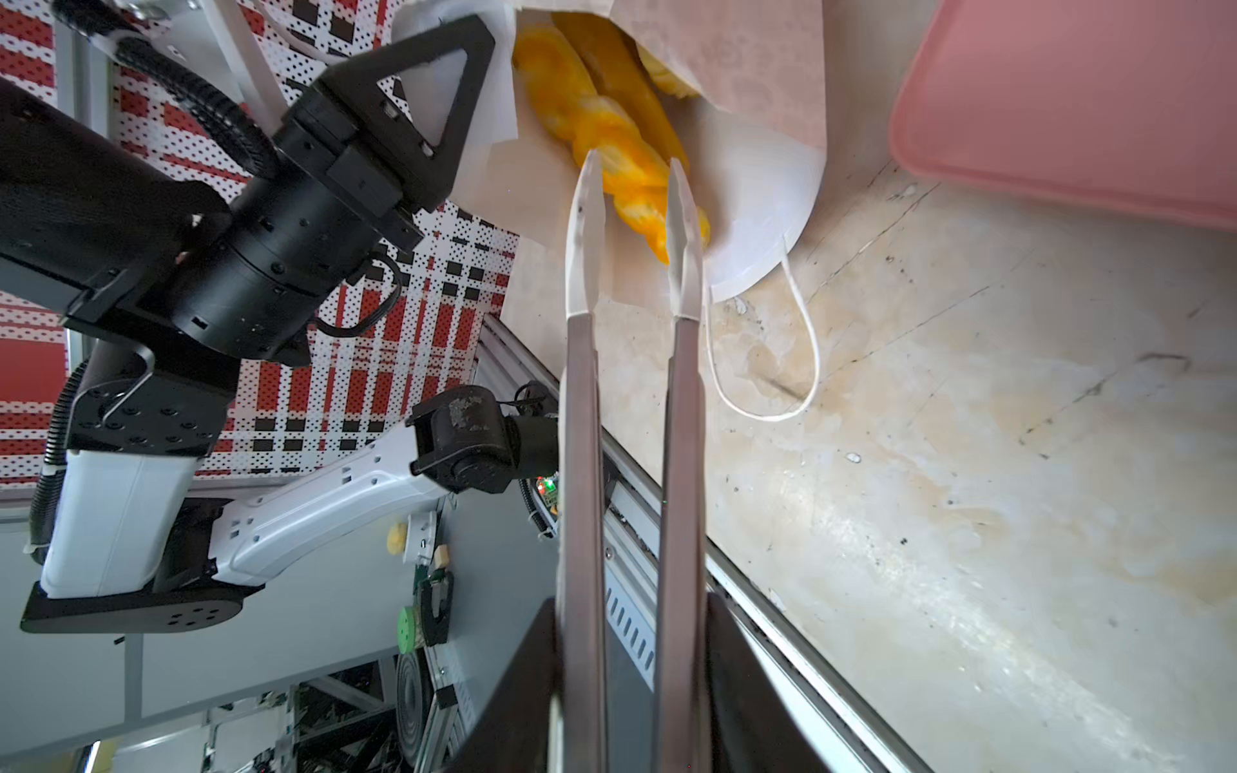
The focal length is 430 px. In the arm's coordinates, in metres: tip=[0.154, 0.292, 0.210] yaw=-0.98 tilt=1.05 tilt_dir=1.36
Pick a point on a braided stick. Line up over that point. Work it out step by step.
Braided stick: at (622, 168)
Spot straight below the gripper: (929, 537)
Offset right in the picture ≈ -0.116 m
Offset up in the picture ≈ 0.214 m
Picture right, in the arm's axes = (cos(yaw), sin(yaw)) = (cos(-0.98), sin(-0.98)) = (0.557, -0.830)
Picture up, in the arm's axes = (-sin(yaw), cos(yaw)) = (0.830, 0.557)
Move = offset right × picture right + offset up × picture up = -0.116 × (0.557, -0.830) + 0.214 × (0.830, 0.557) = (0.113, 0.215) m
New position = tip + move = (0.154, 0.292) + (0.113, 0.215) = (0.267, 0.507) m
Distance to move = √(0.113² + 0.215²) = 0.243 m
Already lined up (within 0.02 m)? 0.243 ≥ 0.02, so no
